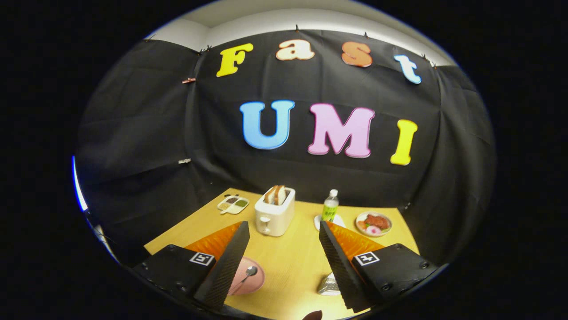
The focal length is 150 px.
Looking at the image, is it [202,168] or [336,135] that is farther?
[202,168]

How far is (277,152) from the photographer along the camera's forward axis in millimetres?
872

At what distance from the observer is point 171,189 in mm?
831

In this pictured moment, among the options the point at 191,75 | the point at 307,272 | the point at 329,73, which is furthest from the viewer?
the point at 191,75

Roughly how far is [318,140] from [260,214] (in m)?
0.53

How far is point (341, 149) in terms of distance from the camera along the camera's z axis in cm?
77.4

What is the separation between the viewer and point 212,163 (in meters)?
1.04

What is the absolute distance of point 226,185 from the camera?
1.09m

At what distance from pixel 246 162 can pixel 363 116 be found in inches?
31.38

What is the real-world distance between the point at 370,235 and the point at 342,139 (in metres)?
0.58

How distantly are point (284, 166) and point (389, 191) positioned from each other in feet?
2.36

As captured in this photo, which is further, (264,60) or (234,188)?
(234,188)

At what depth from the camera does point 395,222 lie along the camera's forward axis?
563 millimetres

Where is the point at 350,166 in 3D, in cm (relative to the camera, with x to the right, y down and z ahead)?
(36.8, 0.1, 78.9)

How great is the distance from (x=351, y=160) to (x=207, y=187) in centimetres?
113.4

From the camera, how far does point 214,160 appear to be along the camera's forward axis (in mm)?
1023

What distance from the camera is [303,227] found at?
0.64m

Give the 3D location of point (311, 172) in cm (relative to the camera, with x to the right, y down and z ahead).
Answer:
(14.6, 4.4, 86.2)

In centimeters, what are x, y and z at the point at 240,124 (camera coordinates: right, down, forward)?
(-29.9, -30.6, 86.7)

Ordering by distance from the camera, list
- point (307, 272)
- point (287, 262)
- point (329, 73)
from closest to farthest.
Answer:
point (307, 272) → point (287, 262) → point (329, 73)

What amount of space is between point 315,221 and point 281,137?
56.1cm

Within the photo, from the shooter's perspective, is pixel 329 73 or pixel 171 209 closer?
pixel 329 73

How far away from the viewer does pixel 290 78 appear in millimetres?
698
